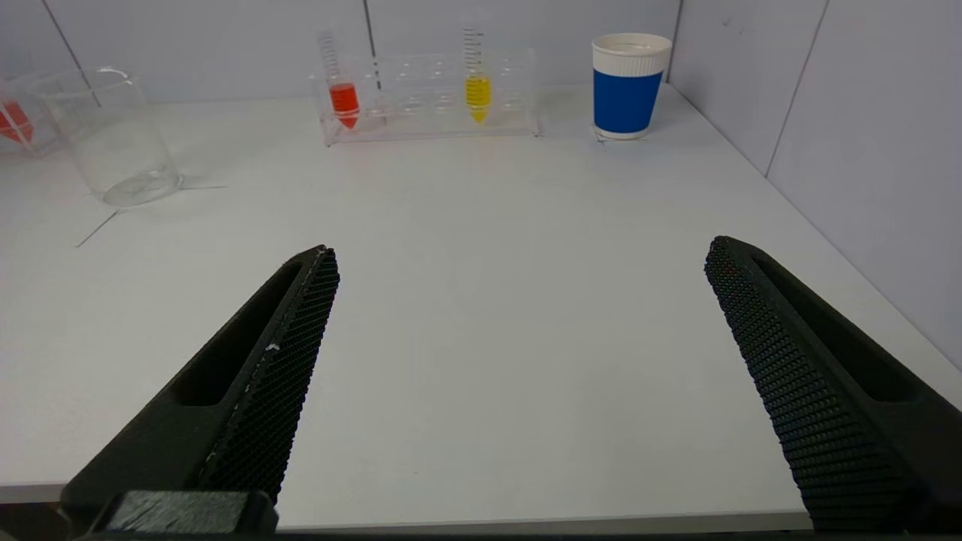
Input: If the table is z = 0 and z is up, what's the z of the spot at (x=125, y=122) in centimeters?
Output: Relative to the table, the height of the spot at (x=125, y=122) is 7.2 cm.
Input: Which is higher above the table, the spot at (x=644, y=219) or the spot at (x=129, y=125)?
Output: Of the spot at (x=644, y=219) and the spot at (x=129, y=125), the spot at (x=129, y=125) is higher.
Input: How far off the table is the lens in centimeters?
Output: The camera is 21.3 cm above the table.
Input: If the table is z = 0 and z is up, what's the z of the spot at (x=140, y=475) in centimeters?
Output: Relative to the table, the height of the spot at (x=140, y=475) is 15.3 cm.
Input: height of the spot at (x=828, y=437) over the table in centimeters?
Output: The spot at (x=828, y=437) is 14.1 cm above the table.
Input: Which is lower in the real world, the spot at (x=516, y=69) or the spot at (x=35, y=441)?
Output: The one that's lower is the spot at (x=35, y=441).
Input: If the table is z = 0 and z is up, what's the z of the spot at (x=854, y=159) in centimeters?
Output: Measured up from the table, the spot at (x=854, y=159) is at 5.8 cm.
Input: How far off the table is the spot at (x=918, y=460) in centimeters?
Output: The spot at (x=918, y=460) is 15.1 cm above the table.
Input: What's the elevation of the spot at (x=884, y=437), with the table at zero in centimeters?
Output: The spot at (x=884, y=437) is 15.0 cm above the table.
